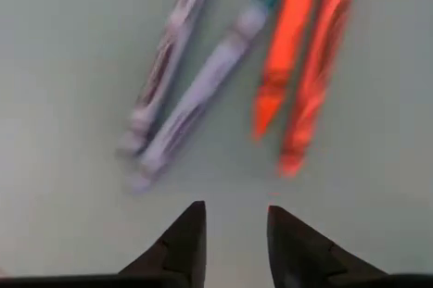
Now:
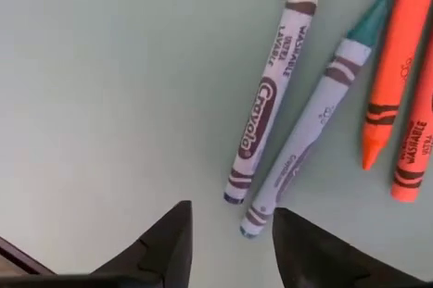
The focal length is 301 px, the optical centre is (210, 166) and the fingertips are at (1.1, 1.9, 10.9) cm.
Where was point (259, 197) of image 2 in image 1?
[151, 151]
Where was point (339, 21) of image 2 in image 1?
out of view
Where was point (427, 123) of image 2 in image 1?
[313, 95]
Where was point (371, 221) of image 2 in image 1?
[262, 192]
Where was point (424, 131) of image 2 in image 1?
[310, 102]
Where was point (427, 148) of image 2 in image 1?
[312, 121]
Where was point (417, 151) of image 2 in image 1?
[304, 122]
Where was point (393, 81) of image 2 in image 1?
[286, 46]
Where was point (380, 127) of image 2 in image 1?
[273, 93]
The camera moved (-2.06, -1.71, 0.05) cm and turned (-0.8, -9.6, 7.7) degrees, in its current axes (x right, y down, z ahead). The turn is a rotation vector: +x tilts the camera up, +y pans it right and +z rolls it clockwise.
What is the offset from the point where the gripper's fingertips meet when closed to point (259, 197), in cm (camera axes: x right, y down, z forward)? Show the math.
In image 1: (151, 151)
Lens distortion: small
With the camera's turn undone = (151, 151) rotated by (0.8, 9.6, -7.7) degrees = (200, 152)
Disparity in x = 200 - 259 = -59 px
Pixels from centre = 200 - 210 = -10 px
Depth = (focal length · move right - pixels from centre · move ahead) / disparity = (301 · (-2.06) - (-10) · 0.05) / (-59) = (-620.06 - (-0.5)) / (-59) = -619.56 / (-59) = 10.5 cm
Right of the camera = (x - centre x) · depth / focal length = (259 - 210) · 10.5 / 301 = 1.7 cm
Down from the camera = (y - centre y) · depth / focal length = (197 - 166) · 10.5 / 301 = 1.1 cm
Offset = (right, down, depth) - fingertips = (1.7, 1.1, 10.5) - (1.1, 1.9, 10.9) = (0.6, -0.8, -0.4) cm
Between the fingers? yes
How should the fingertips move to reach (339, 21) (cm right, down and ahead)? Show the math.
In image 1: out of view, so can't triangulate
Depth ≈ 9.0 cm
Right of the camera = (x - centre x) · depth / focal length = (339 - 210) · 9.0 / 301 = 3.9 cm
Down from the camera = (y - centre y) · depth / focal length = (21 - 166) · 9.0 / 301 = -4.3 cm
Offset = (right, down, depth) - fingertips = (3.9, -4.3, 9.0) - (1.1, 1.9, 10.9) = (2.8, -6.2, -1.9) cm
Between the fingers? no
